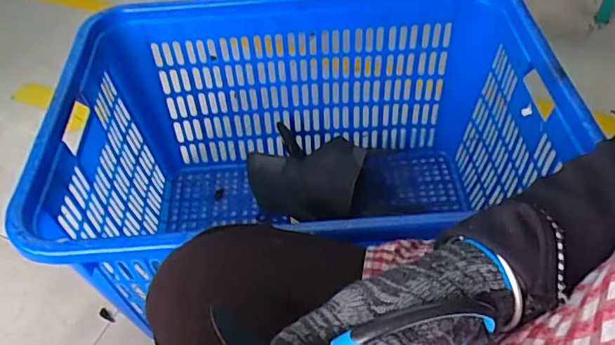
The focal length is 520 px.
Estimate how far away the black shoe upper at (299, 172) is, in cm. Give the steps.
Endpoints: (246, 160), (356, 188)
Physical size ≈ 20.7 cm
Apparent size = √((356 - 246)² + (188 - 160)²) = 114 px
Distance = focal length · physical size / apparent size = 520 · 20.7 / 114 = 94.4 cm
